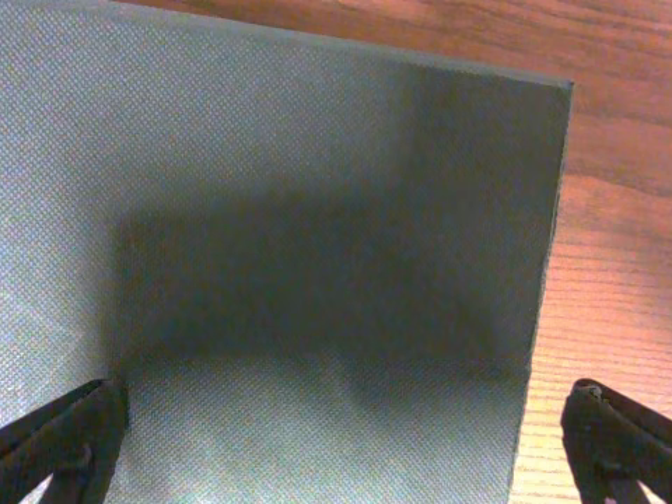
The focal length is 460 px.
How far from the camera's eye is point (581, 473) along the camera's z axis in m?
0.09

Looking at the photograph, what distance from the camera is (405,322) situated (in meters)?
0.10

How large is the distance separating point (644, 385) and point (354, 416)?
0.17 metres

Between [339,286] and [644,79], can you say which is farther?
[644,79]

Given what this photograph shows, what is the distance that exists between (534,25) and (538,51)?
0.01 meters

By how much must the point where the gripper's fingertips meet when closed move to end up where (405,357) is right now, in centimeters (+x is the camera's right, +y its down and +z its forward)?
(1.5, -1.0, 1.0)

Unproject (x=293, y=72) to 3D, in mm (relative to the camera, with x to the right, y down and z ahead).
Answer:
(-9, -38, 97)

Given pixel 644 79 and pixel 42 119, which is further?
pixel 644 79

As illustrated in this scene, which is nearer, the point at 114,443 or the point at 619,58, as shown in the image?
the point at 114,443

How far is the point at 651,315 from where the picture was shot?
0.648 feet

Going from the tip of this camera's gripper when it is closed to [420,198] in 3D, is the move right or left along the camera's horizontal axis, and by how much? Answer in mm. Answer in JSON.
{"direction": "right", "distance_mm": 18}

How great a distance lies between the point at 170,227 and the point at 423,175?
5.7 centimetres

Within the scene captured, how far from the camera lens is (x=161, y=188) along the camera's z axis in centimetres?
9.7

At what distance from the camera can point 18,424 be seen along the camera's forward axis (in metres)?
0.07

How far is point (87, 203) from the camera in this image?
97 mm

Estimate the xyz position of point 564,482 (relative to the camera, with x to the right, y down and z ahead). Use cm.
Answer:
(10.2, 10.3, 20.1)

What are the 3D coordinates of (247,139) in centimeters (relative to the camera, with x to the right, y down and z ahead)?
(-1.9, -2.4, 9.7)

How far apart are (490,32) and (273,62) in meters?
0.13

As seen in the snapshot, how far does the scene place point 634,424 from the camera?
0.08m

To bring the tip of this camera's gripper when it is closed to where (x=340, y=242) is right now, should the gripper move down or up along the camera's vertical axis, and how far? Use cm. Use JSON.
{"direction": "up", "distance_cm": 3.6}

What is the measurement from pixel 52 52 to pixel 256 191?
50 millimetres

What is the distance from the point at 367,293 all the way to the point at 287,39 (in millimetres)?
58

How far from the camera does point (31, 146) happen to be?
95mm

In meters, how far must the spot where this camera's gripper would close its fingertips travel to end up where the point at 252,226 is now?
0.04

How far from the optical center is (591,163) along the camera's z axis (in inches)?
7.49
